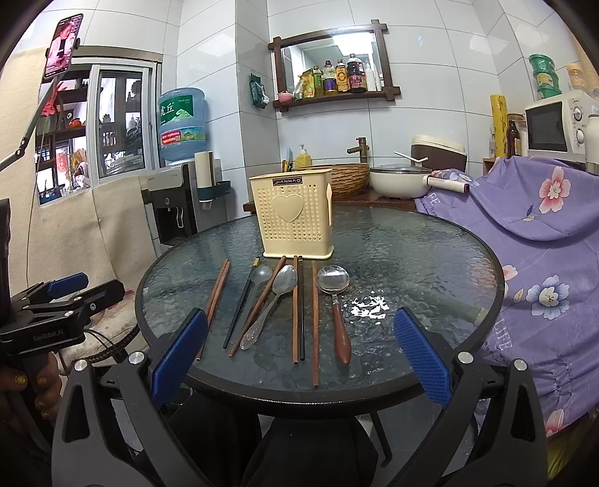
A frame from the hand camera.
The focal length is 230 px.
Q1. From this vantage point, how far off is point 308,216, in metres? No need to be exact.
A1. approx. 0.40 metres

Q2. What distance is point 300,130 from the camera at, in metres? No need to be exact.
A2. approx. 1.33 metres

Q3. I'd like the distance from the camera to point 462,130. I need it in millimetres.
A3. approx. 957 millimetres

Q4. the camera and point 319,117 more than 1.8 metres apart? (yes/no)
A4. no

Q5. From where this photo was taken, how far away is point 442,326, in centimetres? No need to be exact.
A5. approx. 21 centimetres

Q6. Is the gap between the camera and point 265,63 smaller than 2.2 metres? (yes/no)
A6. yes

